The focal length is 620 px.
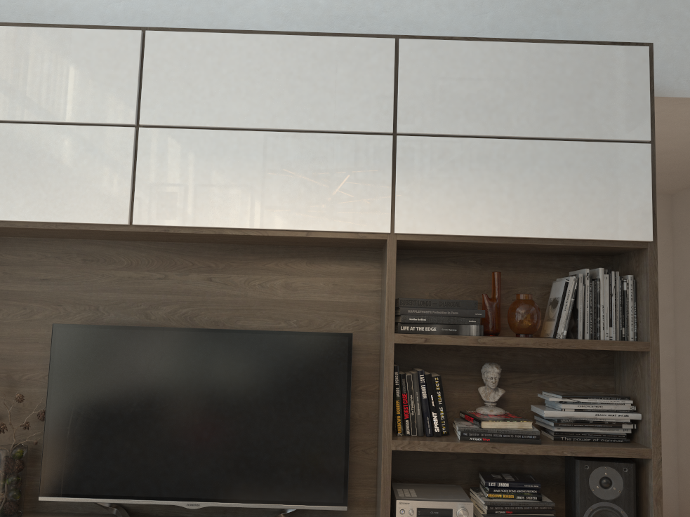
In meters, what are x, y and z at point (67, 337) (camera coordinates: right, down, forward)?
(-1.13, 0.32, 2.52)

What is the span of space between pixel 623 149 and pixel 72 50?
218 centimetres

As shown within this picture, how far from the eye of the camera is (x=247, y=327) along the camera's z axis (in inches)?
105

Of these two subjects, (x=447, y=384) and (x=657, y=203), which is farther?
(x=657, y=203)

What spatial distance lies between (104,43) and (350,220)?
1.19 metres

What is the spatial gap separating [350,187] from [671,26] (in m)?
1.71

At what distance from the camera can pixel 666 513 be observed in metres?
4.54

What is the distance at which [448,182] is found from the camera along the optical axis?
94.1 inches

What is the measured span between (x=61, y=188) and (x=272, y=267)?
89 centimetres

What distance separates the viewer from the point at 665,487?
15.0 feet

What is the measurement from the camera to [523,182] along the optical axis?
239cm

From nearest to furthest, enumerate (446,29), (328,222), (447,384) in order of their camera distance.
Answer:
(328,222) < (447,384) < (446,29)

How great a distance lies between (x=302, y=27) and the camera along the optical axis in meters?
2.81

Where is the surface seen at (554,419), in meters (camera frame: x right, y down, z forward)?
(0.82, 0.63, 2.44)

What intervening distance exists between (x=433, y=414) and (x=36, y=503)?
1.69 m

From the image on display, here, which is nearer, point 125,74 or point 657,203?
point 125,74

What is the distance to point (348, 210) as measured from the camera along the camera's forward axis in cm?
238

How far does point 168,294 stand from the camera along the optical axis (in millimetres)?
2675

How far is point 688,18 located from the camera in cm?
282

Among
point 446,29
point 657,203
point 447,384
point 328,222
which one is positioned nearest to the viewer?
point 328,222

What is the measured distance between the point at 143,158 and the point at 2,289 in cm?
91

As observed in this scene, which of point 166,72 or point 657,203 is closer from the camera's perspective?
point 166,72

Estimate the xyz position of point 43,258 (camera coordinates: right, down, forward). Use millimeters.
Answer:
(-1305, 0, 2690)
